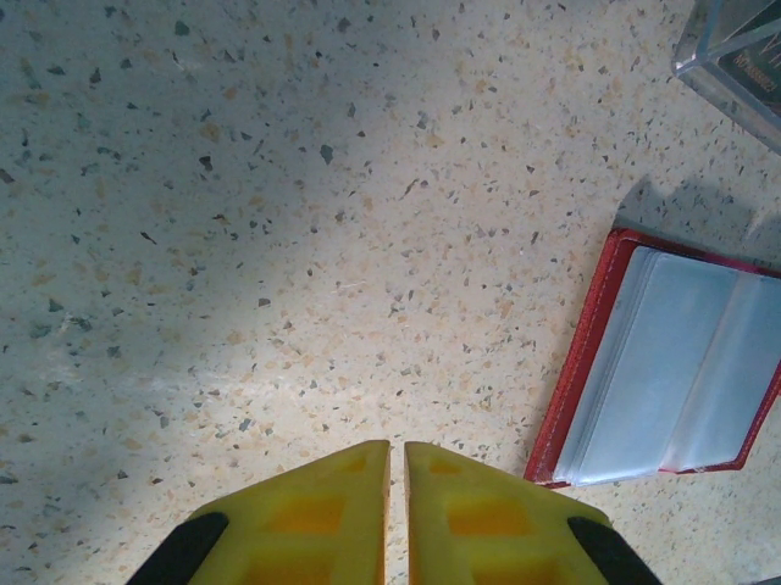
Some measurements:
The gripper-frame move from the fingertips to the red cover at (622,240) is 8cm to the right, 2cm up and 8cm forward.
